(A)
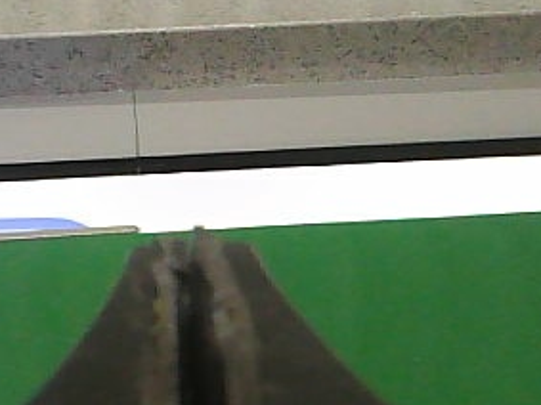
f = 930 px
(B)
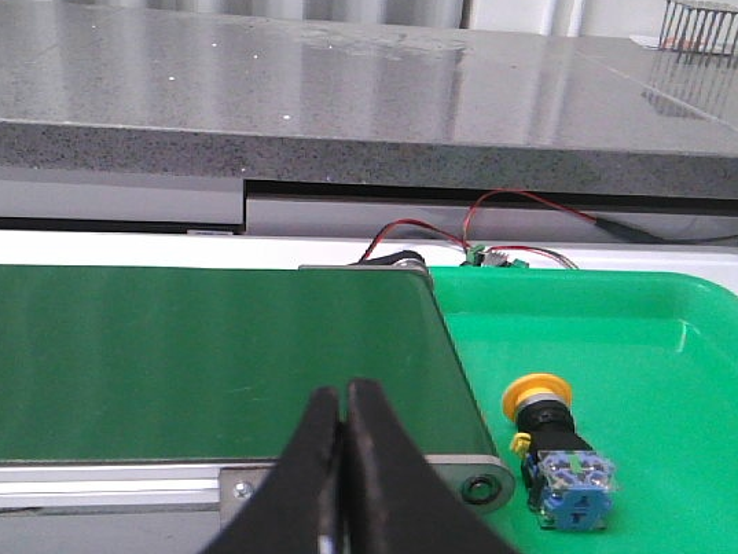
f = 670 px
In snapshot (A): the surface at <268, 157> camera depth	0.593 m.
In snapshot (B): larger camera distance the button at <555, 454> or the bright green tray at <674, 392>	The bright green tray.
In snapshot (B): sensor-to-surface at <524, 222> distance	0.607 m.
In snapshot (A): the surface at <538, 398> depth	0.305 m.
